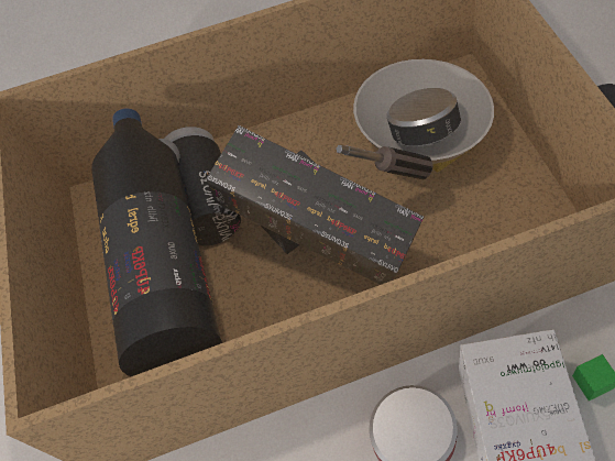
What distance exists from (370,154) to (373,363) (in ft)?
0.702

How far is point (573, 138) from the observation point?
0.688 meters

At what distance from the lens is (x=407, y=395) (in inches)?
24.78

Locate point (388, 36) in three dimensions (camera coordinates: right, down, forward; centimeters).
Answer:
(10.7, -25.2, 83.7)

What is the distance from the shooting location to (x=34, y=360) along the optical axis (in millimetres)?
608

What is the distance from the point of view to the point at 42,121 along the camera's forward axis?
79.5 cm

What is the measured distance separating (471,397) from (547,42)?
382 millimetres

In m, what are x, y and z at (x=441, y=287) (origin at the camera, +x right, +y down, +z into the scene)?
(0.120, 0.051, 0.567)

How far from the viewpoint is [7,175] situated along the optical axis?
70.2 cm

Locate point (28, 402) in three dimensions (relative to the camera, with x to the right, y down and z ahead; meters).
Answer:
(-0.233, 0.144, 0.568)

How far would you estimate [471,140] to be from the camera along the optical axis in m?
0.756

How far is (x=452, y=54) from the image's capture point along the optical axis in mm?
895

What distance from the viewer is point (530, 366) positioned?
58.5cm

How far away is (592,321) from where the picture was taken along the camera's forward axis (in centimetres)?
67.0
